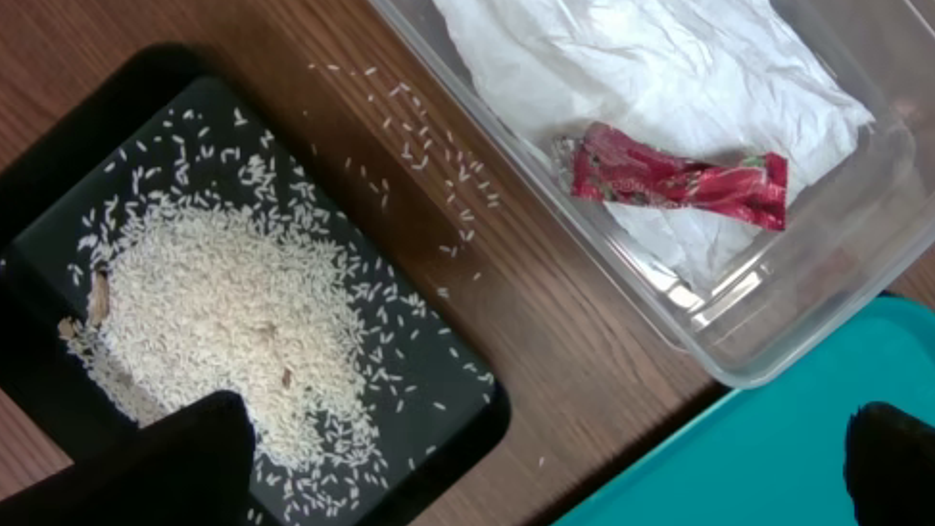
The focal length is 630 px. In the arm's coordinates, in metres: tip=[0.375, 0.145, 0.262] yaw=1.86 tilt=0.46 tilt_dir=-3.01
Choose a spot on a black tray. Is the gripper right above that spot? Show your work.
Black tray: at (6, 242)
Where the gripper would land: (513, 262)
Offset right in the image ≈ -0.283 m
Offset up in the image ≈ 0.009 m
Image right, in the arm's axes = (cos(yaw), sin(yaw)) = (cos(1.86), sin(1.86)) = (-0.285, 0.958)
Image up, in the arm's axes = (-sin(yaw), cos(yaw)) = (-0.958, -0.285)
Move = offset right * image right + offset up * image up = -0.283 * (-0.285, 0.958) + 0.009 * (-0.958, -0.285) = (0.072, -0.274) m
New position = tip + move = (0.375, 0.145) + (0.072, -0.274) = (0.447, -0.129) m
Distance to move = sqrt(0.072^2 + (-0.274)^2) = 0.283 m
Lined up (within 0.02 m)? 0.283 >= 0.02, so no
